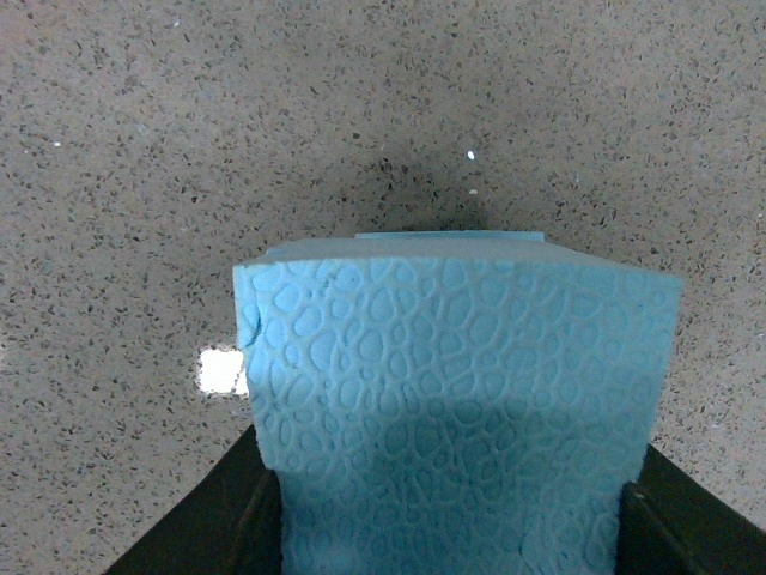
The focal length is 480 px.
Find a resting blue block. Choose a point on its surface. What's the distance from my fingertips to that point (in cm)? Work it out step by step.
Where the fingertips would meet: at (424, 395), depth ≈ 10.2 cm
Resting blue block: at (456, 388), depth ≈ 6.6 cm
Ahead = object depth - fingertip depth = 6.6 - 10.2 = -3.6 cm
Right of the fingertips ≈ 0.1 cm
Down from the fingertips ≈ -0.8 cm
Straight-line distance = sqrt(ahead^2 + right^2 + down^2) = sqrt((-3.6)^2 + 0.1^2 + (-0.8)^2) = 3.7 cm
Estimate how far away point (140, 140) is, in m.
0.19
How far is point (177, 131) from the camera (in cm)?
19.3
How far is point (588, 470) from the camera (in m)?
0.07
